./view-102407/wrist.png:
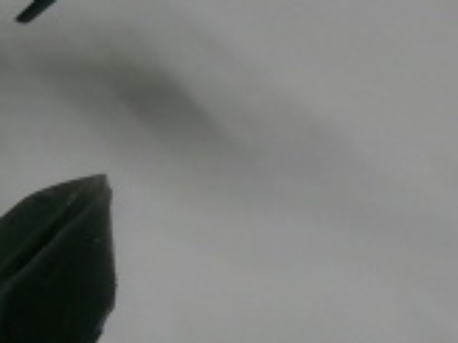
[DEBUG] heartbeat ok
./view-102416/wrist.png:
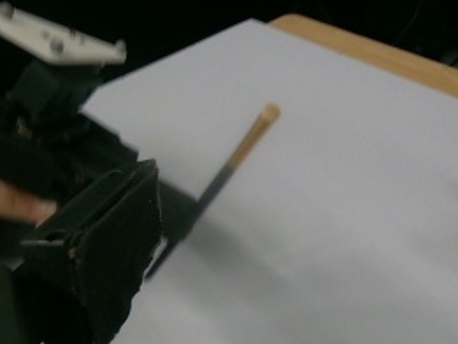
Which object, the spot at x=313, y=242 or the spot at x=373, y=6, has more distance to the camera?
The spot at x=373, y=6.
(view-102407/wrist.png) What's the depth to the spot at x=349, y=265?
26.4 centimeters.
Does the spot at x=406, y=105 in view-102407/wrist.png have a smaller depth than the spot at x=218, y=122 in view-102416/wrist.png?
Yes.
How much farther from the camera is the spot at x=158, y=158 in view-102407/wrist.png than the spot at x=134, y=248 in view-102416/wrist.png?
25.4 centimeters.
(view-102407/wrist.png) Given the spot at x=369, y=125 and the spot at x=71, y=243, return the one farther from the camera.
The spot at x=369, y=125.
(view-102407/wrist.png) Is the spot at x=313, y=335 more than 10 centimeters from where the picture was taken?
Yes.
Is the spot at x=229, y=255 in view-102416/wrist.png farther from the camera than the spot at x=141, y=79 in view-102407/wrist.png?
No.
